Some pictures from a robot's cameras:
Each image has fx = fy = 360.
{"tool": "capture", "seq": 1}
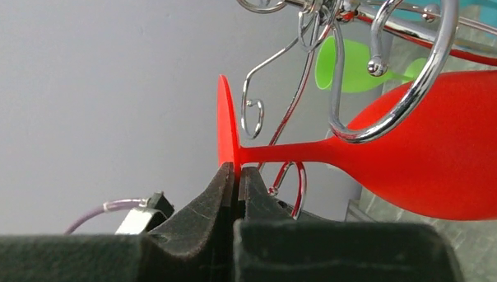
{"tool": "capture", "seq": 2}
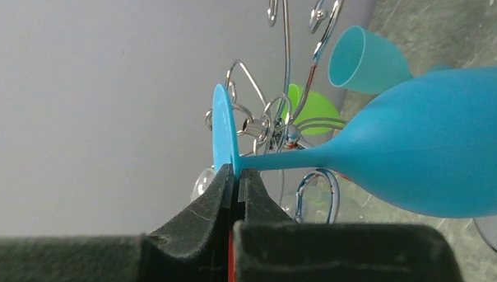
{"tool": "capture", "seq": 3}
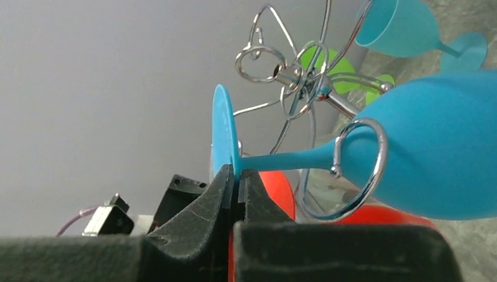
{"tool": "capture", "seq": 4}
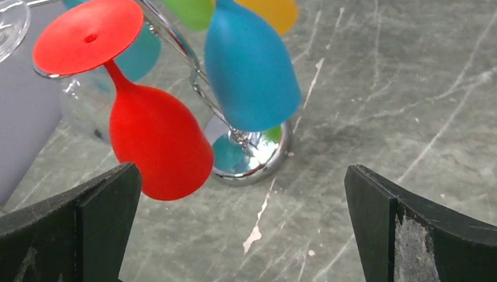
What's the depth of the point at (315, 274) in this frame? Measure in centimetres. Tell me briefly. Depth: 43.3 cm.
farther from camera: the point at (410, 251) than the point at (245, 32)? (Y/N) N
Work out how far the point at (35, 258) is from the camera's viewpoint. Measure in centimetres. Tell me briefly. Depth: 8.1 cm.
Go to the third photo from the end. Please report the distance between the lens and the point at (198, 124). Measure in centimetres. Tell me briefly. Roughly 71.5 cm.
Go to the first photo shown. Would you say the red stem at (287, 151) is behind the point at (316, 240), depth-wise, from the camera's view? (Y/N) Y
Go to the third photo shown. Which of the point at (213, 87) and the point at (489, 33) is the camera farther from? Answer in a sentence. I think the point at (213, 87).
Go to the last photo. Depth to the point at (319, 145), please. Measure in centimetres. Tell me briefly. Approximately 51.0 cm.
